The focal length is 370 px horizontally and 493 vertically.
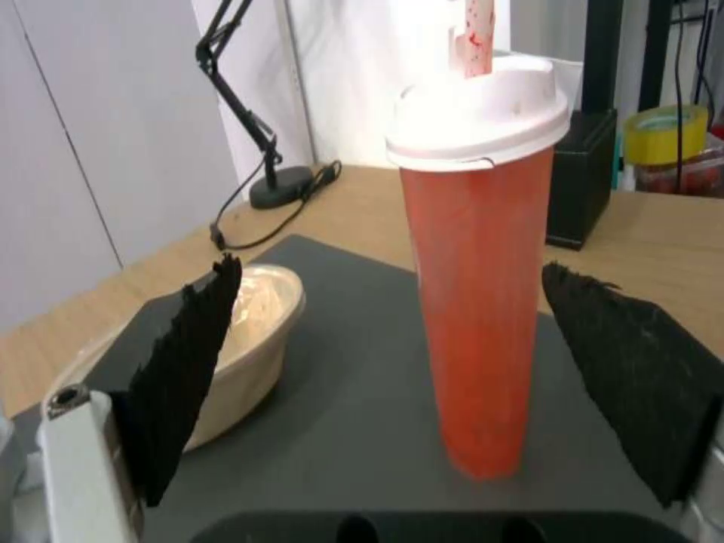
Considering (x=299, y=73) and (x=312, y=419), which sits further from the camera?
(x=299, y=73)

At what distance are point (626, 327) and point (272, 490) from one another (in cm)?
26.9

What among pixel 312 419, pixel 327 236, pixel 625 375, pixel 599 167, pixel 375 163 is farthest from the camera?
pixel 375 163

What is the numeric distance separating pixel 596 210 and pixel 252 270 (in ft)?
1.335

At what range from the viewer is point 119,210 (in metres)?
1.006

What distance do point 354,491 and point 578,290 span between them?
214 millimetres

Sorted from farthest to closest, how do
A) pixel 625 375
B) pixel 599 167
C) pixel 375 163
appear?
1. pixel 375 163
2. pixel 599 167
3. pixel 625 375

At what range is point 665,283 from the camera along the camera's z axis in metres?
0.351

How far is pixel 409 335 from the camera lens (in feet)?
1.256

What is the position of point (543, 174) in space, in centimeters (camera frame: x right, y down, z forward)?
(8.2, -3.3, 16.5)

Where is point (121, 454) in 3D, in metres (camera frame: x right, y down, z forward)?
(-0.048, 0.028, 0.073)

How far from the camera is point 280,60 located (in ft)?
2.904

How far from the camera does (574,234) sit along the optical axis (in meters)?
0.423

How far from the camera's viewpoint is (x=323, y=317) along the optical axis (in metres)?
0.438

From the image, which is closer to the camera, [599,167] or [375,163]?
[599,167]

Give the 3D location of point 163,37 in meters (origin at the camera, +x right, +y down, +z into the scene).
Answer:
(-0.558, -0.492, 1.017)

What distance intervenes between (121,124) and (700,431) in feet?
3.941

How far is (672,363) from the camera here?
0.077 metres

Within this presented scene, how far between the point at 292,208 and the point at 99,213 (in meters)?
0.617

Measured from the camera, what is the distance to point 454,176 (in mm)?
160

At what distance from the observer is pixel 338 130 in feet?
2.850

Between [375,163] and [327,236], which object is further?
[375,163]

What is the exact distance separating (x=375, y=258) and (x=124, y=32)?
907 millimetres
